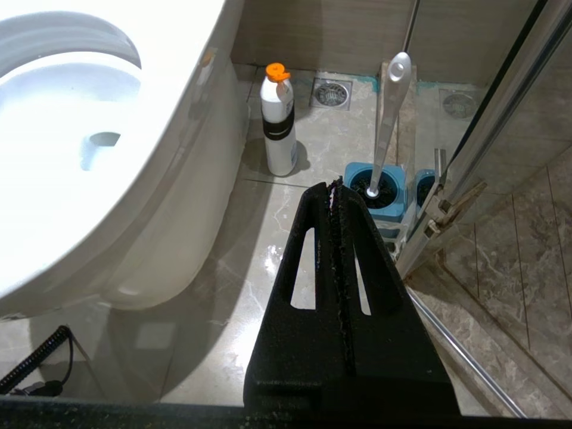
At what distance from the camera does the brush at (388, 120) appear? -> Estimated at 46.5 centimeters.
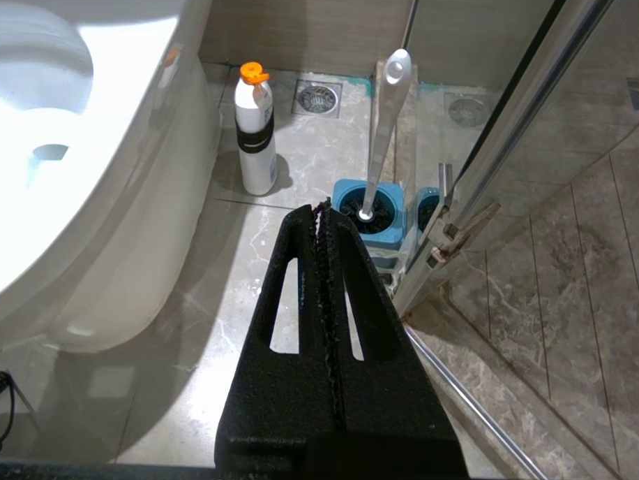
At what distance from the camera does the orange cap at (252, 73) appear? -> Estimated at 59.1 centimeters.
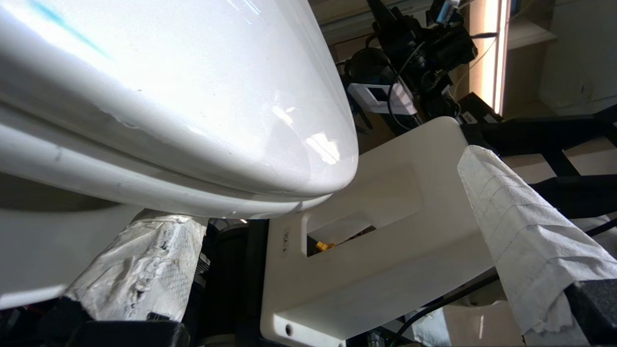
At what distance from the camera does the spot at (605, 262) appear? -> Estimated at 7.4 centimeters.
